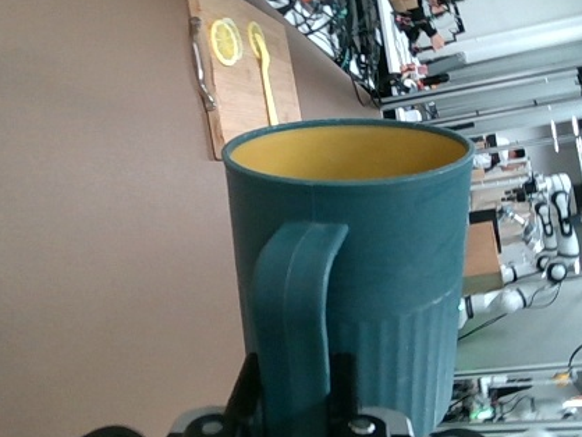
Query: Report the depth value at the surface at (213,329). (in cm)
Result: 62.4 centimetres.
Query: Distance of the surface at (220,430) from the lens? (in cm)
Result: 12.2 centimetres.
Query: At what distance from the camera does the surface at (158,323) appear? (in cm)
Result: 52.8 centimetres.
